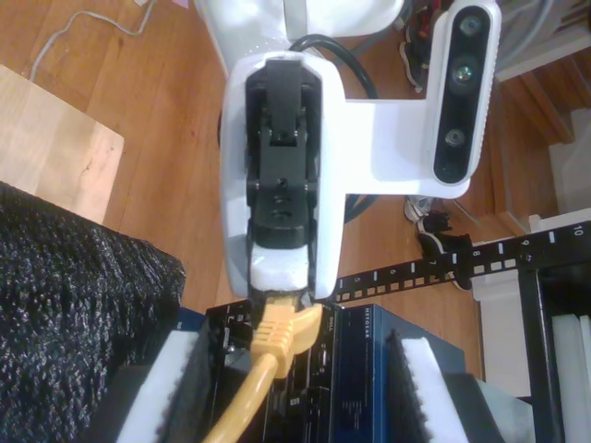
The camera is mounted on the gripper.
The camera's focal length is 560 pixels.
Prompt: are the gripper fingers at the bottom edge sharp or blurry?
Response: blurry

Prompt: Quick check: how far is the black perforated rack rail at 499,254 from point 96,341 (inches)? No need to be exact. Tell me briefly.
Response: approx 15 in

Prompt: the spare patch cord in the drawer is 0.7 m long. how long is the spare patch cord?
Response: 0.7 m

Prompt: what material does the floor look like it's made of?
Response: wood

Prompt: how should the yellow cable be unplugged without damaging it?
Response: grip it by the plug, press the latch tab and pull straight out rather than yanking the cord.

